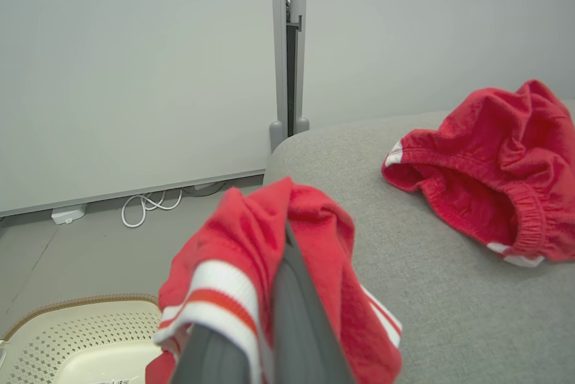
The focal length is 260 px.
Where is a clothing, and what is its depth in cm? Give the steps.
Pixel: (495, 167)
Opposite edges: (454, 109), (548, 259)
Apparent size = √((548 - 454)² + (259 - 109)²) = 177 px
Physical size ≈ 14.3 cm
Distance from the camera = focal length × physical size / apparent size = 260 × 14.3 / 177 = 21.0 cm
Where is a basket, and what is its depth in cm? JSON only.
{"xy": [79, 343], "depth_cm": 50.9}
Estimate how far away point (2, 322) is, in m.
0.599
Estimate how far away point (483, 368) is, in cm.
17.4
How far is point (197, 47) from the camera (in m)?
0.616
